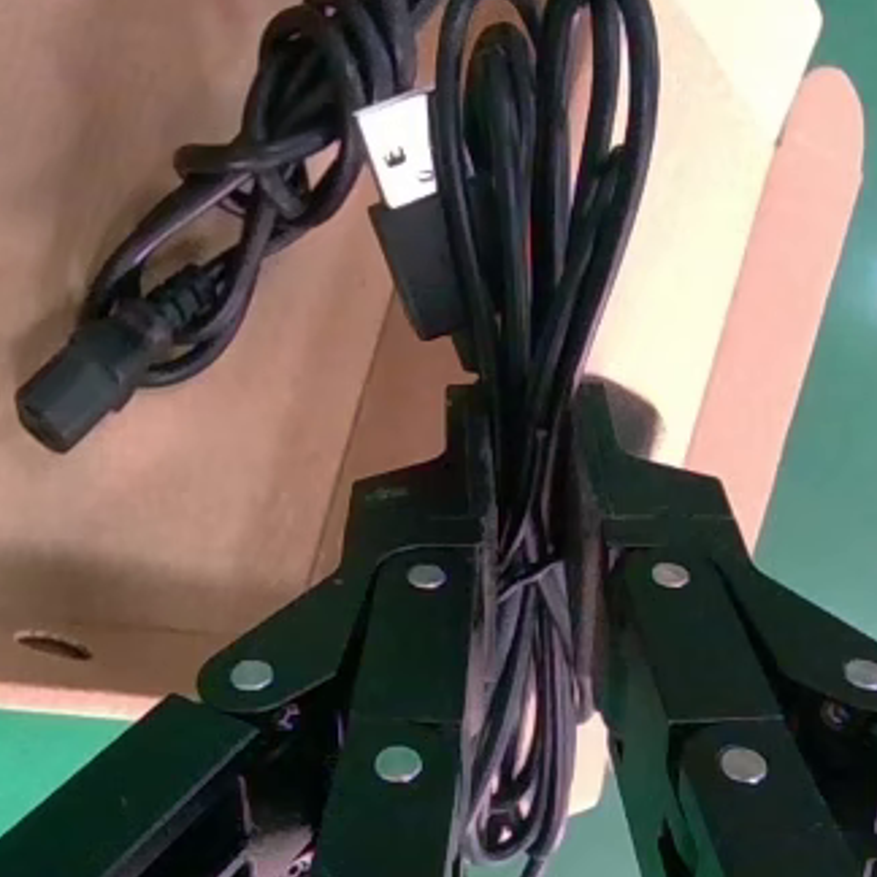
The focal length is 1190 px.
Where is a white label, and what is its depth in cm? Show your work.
Pixel: (415, 161)
Opposite edges: (389, 97), (418, 199)
Size in pixels = √((418 - 389)² + (199 - 97)²) = 106 px
Real size ≈ 1.2 cm
Depth = focal length × real size / size in pixels = 1190 × 1.2 / 106 = 13.5 cm
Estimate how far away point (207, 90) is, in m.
0.32
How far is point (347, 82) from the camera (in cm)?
28.3
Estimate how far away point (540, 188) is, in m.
0.14
